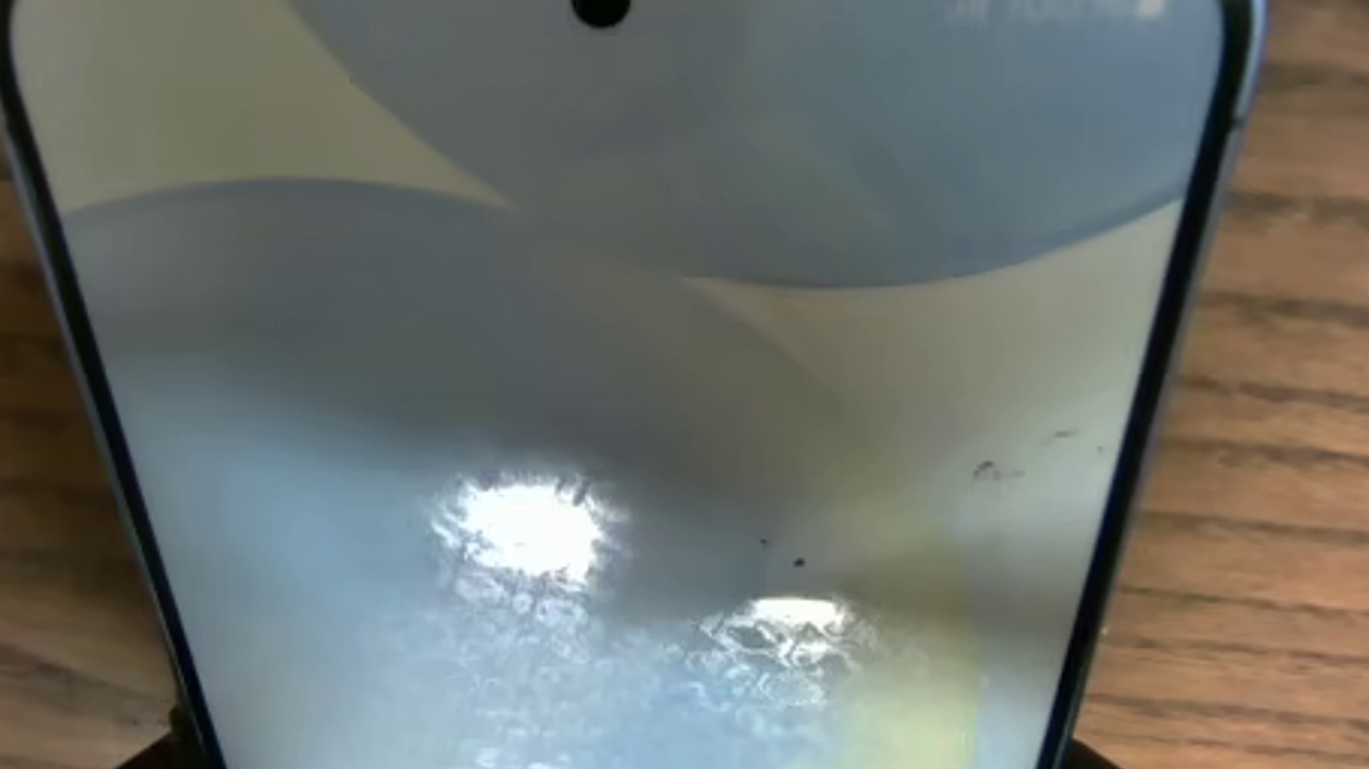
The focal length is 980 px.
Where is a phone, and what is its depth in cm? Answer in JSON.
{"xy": [622, 233], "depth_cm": 6.3}
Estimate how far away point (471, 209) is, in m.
0.06
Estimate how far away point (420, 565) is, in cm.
7.4
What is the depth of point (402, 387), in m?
0.07
